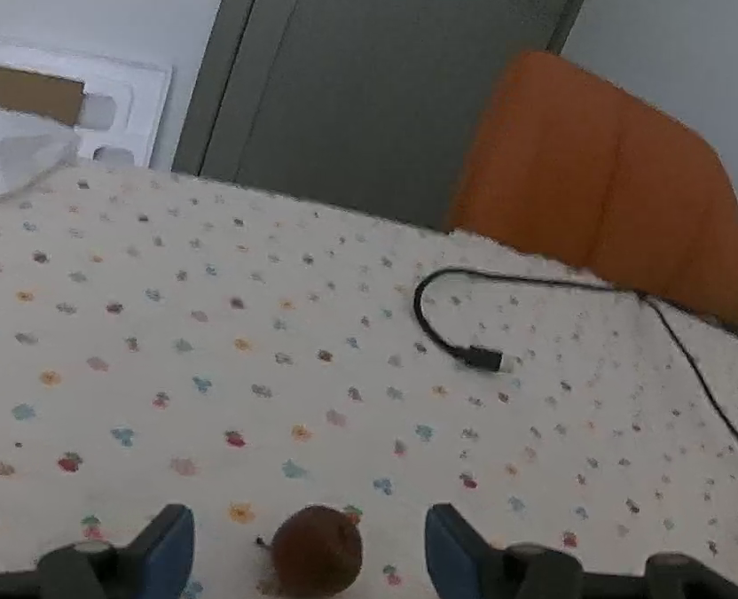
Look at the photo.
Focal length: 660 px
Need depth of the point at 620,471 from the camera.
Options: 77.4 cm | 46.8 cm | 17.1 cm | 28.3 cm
28.3 cm
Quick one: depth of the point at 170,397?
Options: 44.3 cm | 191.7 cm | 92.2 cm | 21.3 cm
21.3 cm
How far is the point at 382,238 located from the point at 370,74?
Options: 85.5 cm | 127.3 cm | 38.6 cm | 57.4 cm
127.3 cm
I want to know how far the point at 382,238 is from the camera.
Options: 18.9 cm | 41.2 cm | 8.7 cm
41.2 cm
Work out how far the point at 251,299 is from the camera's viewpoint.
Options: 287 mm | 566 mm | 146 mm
287 mm
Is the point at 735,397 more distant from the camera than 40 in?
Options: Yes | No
No
